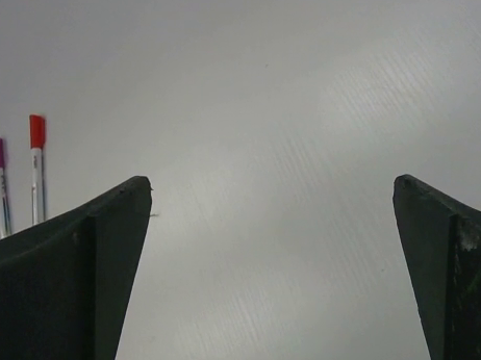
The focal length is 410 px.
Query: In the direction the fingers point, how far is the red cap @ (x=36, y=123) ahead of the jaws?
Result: 22.3cm
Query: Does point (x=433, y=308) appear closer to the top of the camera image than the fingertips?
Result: no
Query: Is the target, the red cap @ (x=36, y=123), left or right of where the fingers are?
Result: left
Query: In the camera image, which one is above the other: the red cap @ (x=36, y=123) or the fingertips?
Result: the red cap @ (x=36, y=123)
